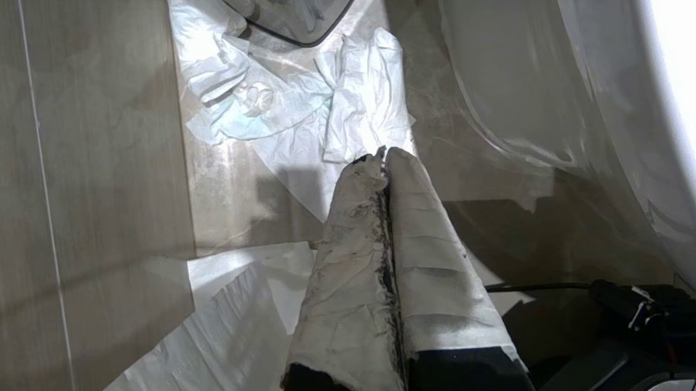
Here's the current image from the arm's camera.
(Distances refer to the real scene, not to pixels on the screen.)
Between point (x=222, y=238) and point (x=284, y=49), the distance is 24.9 cm.
Between point (x=152, y=312) and point (x=203, y=287), the one that lies farther from the camera is point (x=203, y=287).
Between point (x=284, y=49) and point (x=504, y=2), the lens is nearest to point (x=504, y=2).
